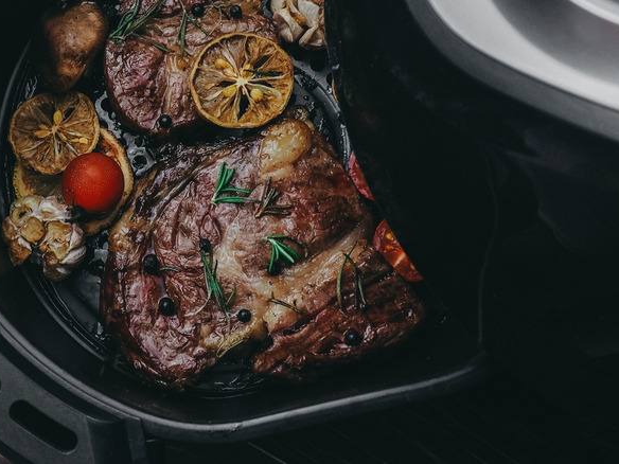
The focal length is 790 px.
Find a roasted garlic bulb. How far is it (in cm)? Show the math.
Location: (43, 235)
Edge pixels: (11, 204), (76, 266)
Span in pixels = √((76 − 11)² + (266 − 204)²) = 90 px
Actual span ≈ 4.1 cm
Distance from the camera = focal length × actual span / span in pixels = 790 × 4.1 / 90 = 36.0 cm
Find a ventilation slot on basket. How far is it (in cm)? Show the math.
Location: (42, 426)
Edge pixels: (11, 405), (75, 447)
Span in pixels = √((75 − 11)² + (447 − 405)²) = 77 px
Actual span ≈ 3.3 cm
Distance from the camera = focal length × actual span / span in pixels = 790 × 3.3 / 77 = 33.9 cm
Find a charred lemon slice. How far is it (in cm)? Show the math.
Location: (55, 181)
Edge pixels: (14, 190), (133, 174)
Span in pixels = √((133 − 14)² + (190 − 174)²) = 120 px
Actual span ≈ 5.8 cm
Distance from the camera = focal length × actual span / span in pixels = 790 × 5.8 / 120 = 38.2 cm
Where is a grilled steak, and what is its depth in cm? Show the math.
Location: (247, 260)
Edge pixels: (104, 275), (381, 256)
Span in pixels = √((381 − 104)² + (275 − 256)²) = 278 px
Actual span ≈ 12.5 cm
Distance from the camera = focal length × actual span / span in pixels = 790 × 12.5 / 278 = 35.5 cm
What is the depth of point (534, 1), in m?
0.225
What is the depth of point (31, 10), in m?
0.379
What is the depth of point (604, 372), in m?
0.253
